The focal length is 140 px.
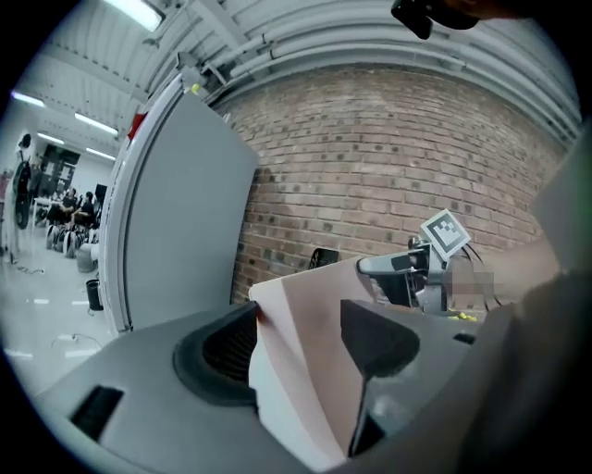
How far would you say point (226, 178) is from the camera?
0.553m

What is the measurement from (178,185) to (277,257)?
51.3cm

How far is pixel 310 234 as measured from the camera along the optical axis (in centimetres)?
62.9

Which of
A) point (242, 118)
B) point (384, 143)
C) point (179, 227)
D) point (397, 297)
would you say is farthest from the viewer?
point (242, 118)

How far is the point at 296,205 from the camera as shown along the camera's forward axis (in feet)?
2.200

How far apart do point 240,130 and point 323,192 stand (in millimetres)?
912

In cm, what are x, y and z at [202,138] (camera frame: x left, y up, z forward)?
(35.8, 36.1, 40.1)

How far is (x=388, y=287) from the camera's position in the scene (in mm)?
219

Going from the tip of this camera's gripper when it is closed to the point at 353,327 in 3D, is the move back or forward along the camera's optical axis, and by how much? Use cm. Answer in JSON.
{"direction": "back", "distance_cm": 3.7}

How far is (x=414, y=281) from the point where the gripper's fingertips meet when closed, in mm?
215

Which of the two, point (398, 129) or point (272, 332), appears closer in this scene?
point (272, 332)

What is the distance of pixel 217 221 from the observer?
0.558 m

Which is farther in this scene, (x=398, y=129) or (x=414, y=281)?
(x=398, y=129)

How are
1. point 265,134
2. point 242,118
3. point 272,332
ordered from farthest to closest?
1. point 242,118
2. point 265,134
3. point 272,332

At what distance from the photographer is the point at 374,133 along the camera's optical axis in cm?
55.8

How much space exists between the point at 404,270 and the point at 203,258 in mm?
648

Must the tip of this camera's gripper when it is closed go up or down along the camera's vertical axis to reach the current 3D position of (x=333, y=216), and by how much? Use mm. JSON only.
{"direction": "up", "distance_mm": 135}

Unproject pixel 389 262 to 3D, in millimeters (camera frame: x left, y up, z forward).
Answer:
(-136, -41, 183)

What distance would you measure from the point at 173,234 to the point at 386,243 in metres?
0.793

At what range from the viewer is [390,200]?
1.692ft

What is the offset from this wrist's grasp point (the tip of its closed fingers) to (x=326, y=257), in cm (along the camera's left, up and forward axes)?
(-11.2, -4.6, 47.4)

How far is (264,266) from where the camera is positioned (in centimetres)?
70.0

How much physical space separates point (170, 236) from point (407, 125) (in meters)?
1.149

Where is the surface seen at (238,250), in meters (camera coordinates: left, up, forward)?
(0.348, -0.092, 0.775)

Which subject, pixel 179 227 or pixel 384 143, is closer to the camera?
pixel 179 227

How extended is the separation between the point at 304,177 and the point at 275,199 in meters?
0.191

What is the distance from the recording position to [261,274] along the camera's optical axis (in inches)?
27.59
